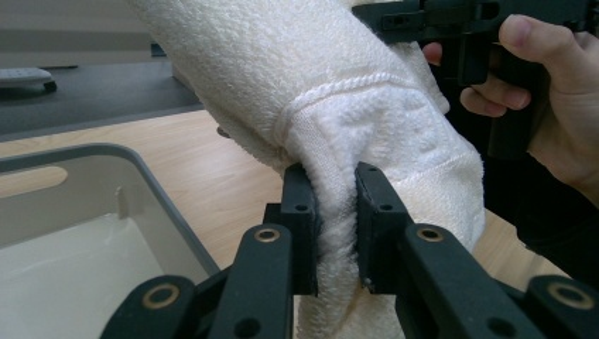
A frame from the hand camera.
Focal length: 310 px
What distance separates point (550, 74) from the camera? Answer: about 6.9 in
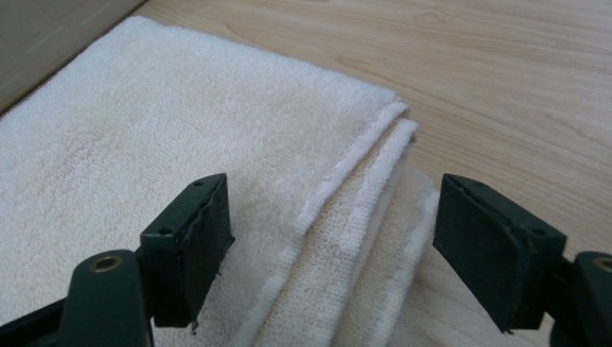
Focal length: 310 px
What distance separates point (178, 224) from the camera? Answer: about 2.5 in
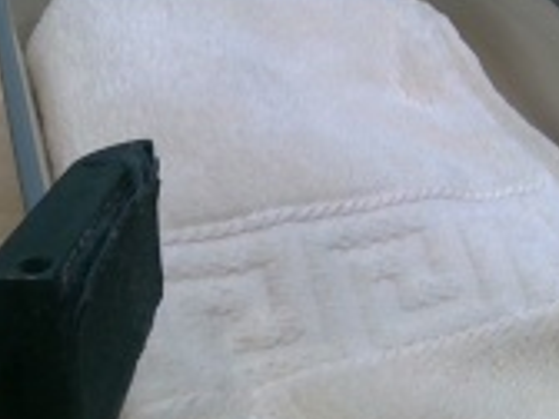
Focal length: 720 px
What distance separates point (510, 191) from the camera? Answer: about 8.5 in
